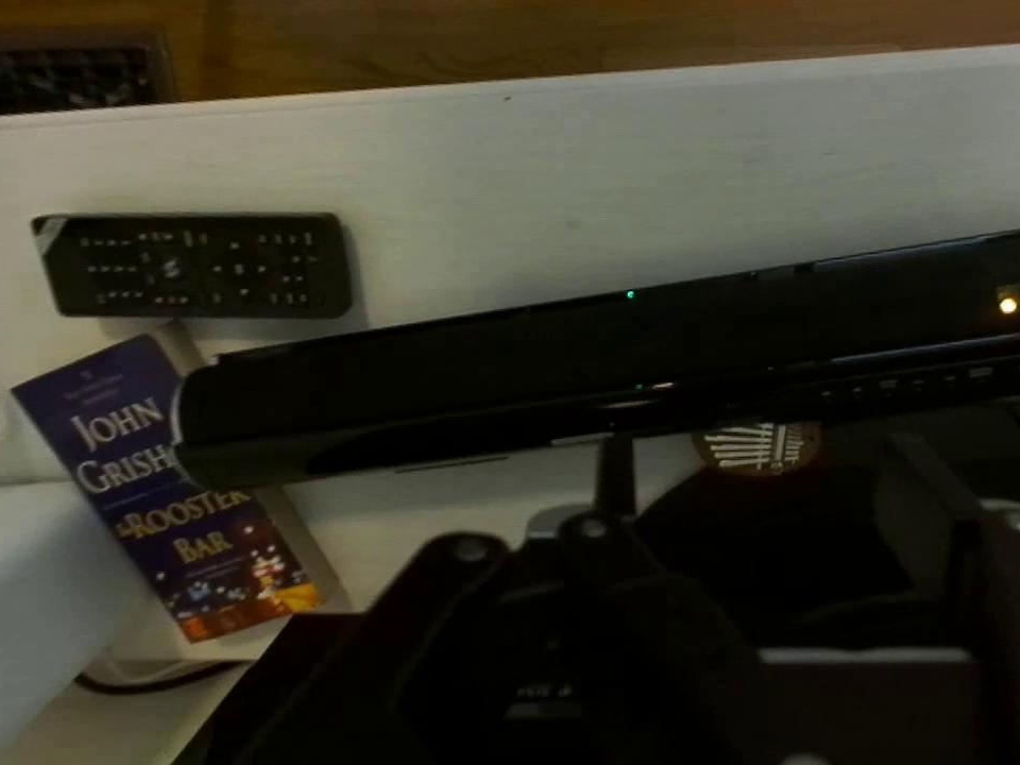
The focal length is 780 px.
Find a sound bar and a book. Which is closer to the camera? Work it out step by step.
Sound bar: pixel (466, 372), depth ~ 37.6 cm
Book: pixel (158, 478), depth ~ 46.0 cm
Depths: 37.6 < 46.0
Closer: sound bar
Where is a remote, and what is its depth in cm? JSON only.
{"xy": [194, 267], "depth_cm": 41.4}
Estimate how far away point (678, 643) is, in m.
0.090
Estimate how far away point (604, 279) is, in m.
0.424
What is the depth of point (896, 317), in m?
0.342
